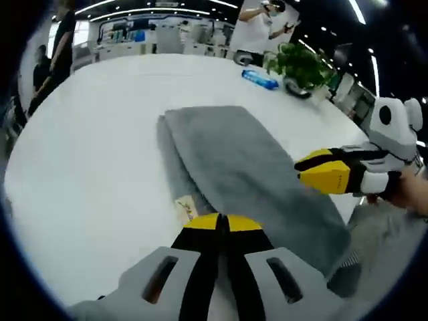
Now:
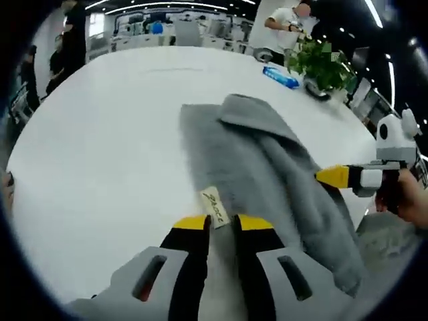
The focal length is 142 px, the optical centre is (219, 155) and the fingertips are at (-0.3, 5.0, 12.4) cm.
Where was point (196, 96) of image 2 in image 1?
[176, 102]
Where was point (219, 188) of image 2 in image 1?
[195, 196]
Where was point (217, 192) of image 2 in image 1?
[191, 201]
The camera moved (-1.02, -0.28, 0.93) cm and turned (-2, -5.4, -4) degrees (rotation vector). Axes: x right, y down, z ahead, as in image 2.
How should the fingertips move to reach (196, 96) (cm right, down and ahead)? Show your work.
In image 1: (176, 102)
Lens distortion: small
Without the rotation = (176, 102) rotated by (2, 5.4, 4) degrees = (194, 95)
Parallax in x = 194 - 196 = -2 px, too small to triangulate
Depth by eye: about 26.0 cm
Right of the camera: about -4.5 cm
Down from the camera: about -11.6 cm
Offset = (right, down, depth) - fingertips = (-4.5, -11.6, 26.0) - (-0.3, 5.0, 12.4) = (-4.2, -16.6, 13.6) cm
Would closing now pinch that exact spot? no
